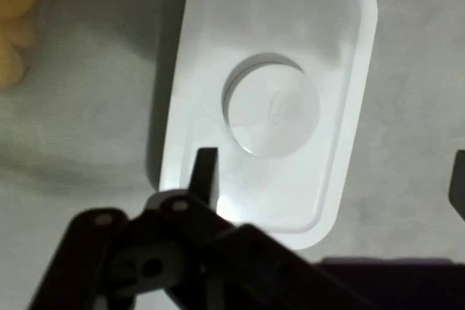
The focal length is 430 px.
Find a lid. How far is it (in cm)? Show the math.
Pixel: (269, 195)
Edges: (171, 75), (358, 116)
Apparent size = sqrt((358 - 171)^2 + (116 - 75)^2) = 191 px
Physical size: about 10.8 cm
Depth = focal length * physical size / apparent size = 430 * 10.8 / 191 = 24.3 cm
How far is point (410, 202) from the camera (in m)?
0.30
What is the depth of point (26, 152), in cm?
24.1
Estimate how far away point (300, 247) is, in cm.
26.1
